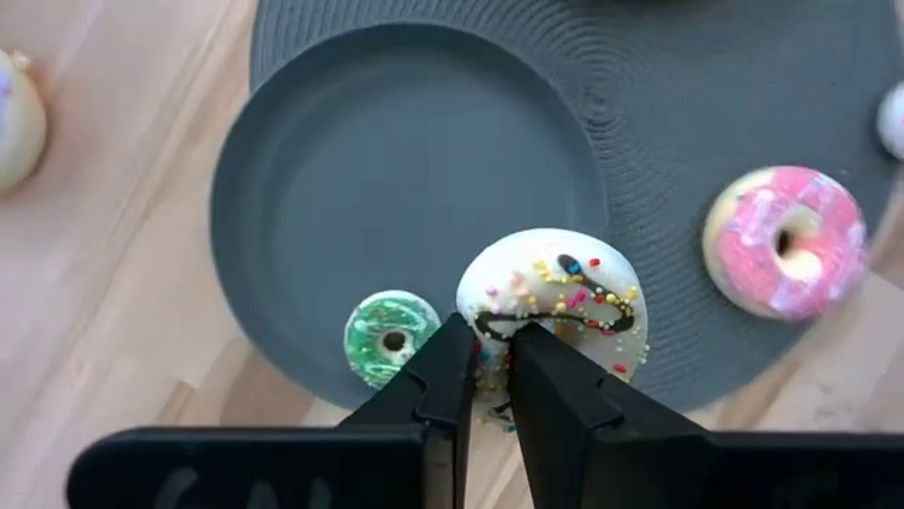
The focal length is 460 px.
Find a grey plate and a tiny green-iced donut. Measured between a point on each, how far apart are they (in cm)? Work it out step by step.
Grey plate: at (410, 153), depth ~ 23.6 cm
Tiny green-iced donut: at (393, 323), depth ~ 22.5 cm
Offset in the image plane ~ 8.6 cm
Depth offset = 23.6 - 22.5 = 1.1 cm
Distance = sqrt(offset in the image plane**2 + depth offset**2) = sqrt(8.6**2 + 1.1**2) = 8.7 cm
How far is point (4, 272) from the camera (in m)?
0.23
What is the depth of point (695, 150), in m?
0.25
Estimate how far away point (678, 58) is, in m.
0.25
